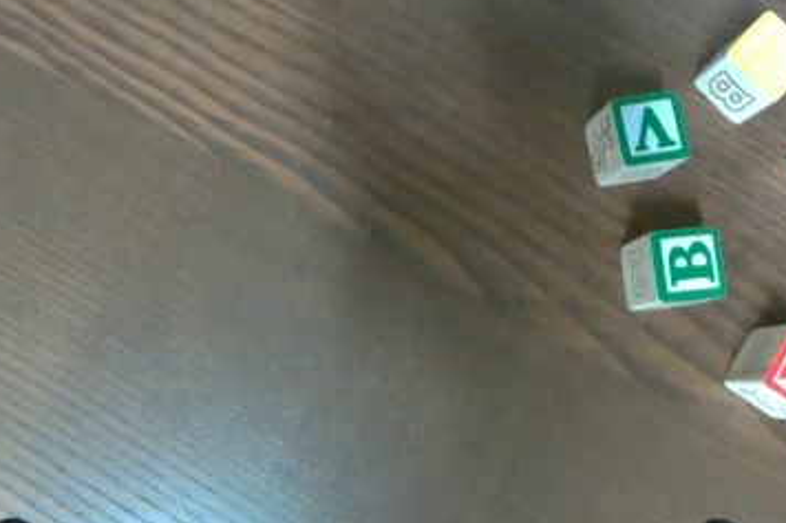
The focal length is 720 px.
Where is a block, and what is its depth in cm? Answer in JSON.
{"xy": [767, 58], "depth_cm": 30.7}
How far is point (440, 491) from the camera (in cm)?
31.0
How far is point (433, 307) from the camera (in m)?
0.318
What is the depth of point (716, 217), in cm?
33.0
